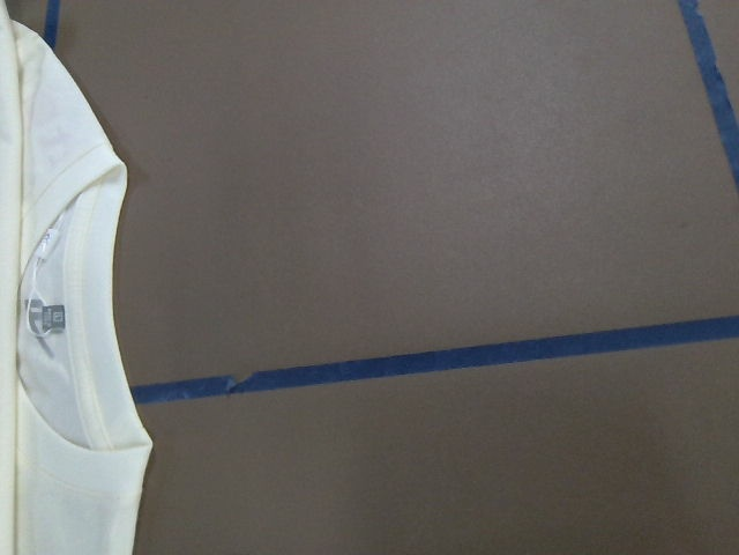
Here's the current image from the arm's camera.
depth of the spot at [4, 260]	320mm
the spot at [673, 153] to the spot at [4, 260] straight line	383mm
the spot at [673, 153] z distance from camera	273mm
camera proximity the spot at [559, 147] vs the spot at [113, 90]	The spot at [559, 147]
